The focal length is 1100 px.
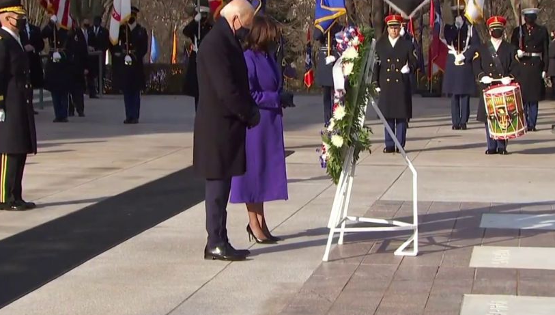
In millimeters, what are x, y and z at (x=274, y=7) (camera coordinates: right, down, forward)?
(-129, -7068, 51535)

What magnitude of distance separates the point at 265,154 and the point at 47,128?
1094 centimetres

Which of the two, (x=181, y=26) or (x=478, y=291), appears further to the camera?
(x=181, y=26)

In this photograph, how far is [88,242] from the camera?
28.7 ft

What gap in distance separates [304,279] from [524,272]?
152cm

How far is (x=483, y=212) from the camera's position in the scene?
33.2 feet

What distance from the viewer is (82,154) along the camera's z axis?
1478 centimetres

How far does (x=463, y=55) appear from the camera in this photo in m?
18.7

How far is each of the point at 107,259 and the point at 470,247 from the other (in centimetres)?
277

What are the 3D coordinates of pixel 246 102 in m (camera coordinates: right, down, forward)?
(-0.22, -0.38, 7.72)

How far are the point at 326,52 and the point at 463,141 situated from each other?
323 cm

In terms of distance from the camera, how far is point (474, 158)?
572 inches

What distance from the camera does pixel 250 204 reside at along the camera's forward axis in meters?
8.55

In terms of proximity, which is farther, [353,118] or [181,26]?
[181,26]

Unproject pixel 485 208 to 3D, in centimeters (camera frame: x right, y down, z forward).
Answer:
(197, 49, 1037)

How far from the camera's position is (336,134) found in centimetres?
805

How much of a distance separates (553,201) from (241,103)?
14.5 ft

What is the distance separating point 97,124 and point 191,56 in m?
2.51

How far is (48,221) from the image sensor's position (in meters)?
9.66

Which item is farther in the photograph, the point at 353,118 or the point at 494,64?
the point at 494,64

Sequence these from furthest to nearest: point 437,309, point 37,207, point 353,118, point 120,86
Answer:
1. point 120,86
2. point 37,207
3. point 353,118
4. point 437,309

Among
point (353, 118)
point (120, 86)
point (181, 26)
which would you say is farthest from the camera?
point (181, 26)

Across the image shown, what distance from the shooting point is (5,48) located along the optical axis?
33.1 feet
